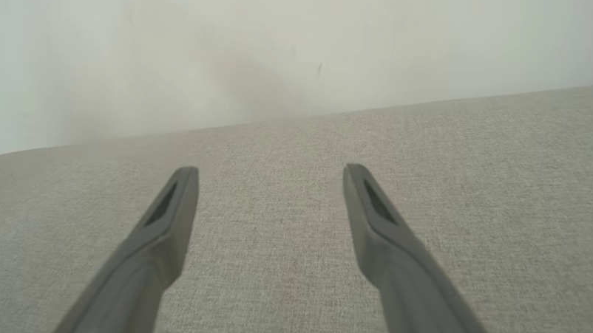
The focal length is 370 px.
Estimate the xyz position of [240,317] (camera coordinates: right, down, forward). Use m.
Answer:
(-0.028, 0.077, 0.182)

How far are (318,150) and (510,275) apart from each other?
17.5cm

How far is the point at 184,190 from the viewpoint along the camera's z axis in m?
0.096

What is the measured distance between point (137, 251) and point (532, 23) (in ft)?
1.766

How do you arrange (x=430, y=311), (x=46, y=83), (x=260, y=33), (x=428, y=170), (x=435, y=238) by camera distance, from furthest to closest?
(x=46, y=83), (x=260, y=33), (x=428, y=170), (x=435, y=238), (x=430, y=311)

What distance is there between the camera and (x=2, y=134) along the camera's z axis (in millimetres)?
718

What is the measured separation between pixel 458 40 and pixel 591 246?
0.371 metres

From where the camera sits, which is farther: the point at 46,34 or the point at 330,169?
the point at 46,34

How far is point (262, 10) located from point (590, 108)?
39.4 cm

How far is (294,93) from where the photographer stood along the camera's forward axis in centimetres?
55.9

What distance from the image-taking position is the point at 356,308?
0.175m

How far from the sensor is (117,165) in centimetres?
36.4

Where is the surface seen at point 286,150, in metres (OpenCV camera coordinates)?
(-0.009, -0.014, 0.323)

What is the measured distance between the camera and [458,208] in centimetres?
21.7

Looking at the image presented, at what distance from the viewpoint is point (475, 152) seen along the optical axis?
0.265 meters

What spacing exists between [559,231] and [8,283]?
1.120ft

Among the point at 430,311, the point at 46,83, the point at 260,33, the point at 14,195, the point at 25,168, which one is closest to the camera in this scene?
the point at 430,311

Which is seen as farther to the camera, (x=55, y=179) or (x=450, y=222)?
(x=55, y=179)

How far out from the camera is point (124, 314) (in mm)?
64

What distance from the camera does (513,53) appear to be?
1.561ft

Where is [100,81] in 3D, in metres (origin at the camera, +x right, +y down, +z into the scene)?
(-0.339, -0.148, 0.611)

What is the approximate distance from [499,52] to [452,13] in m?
0.082

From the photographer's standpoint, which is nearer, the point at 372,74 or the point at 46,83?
the point at 372,74
